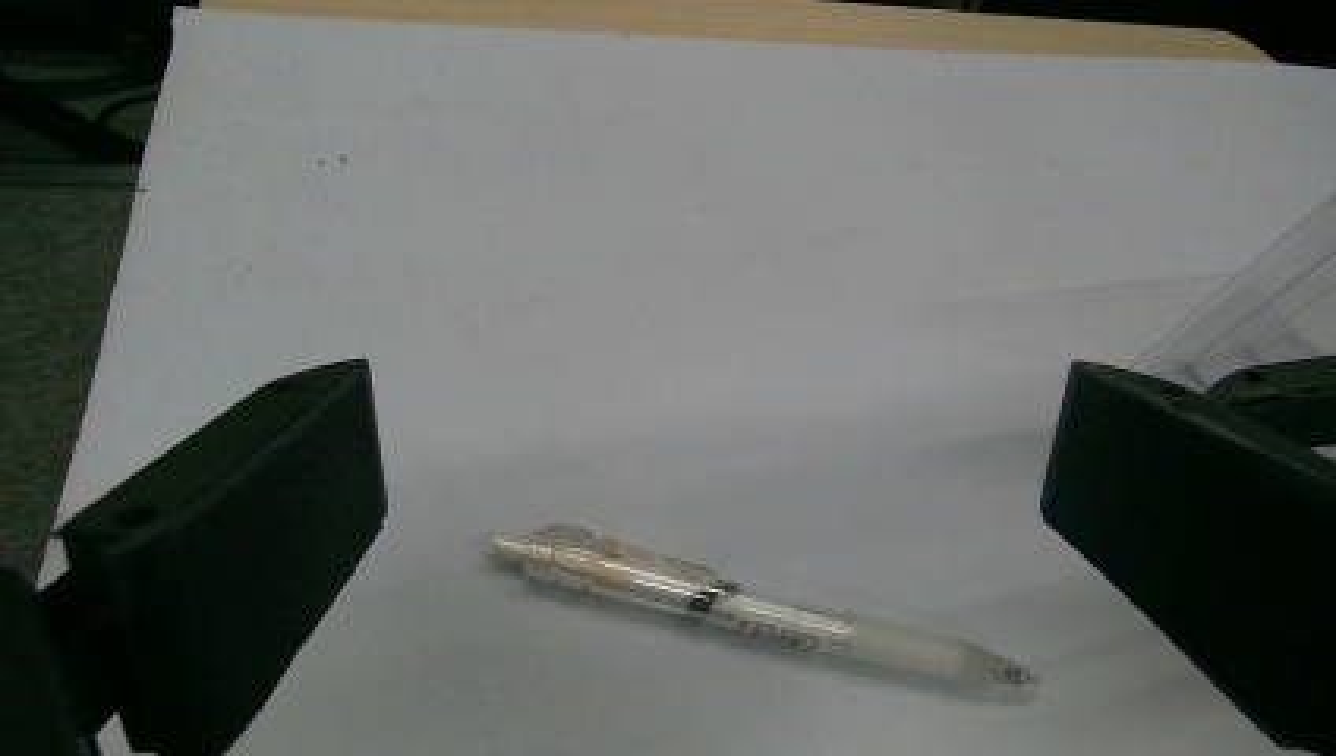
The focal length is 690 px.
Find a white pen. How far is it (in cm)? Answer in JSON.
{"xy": [578, 559], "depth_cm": 18.0}
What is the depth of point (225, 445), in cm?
6.9
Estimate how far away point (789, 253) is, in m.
0.28
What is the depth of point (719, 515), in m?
0.20
